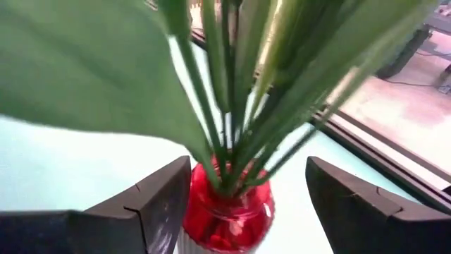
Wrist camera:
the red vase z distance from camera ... 10 centimetres
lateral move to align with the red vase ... 1 centimetre to the left
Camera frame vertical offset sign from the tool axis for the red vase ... down
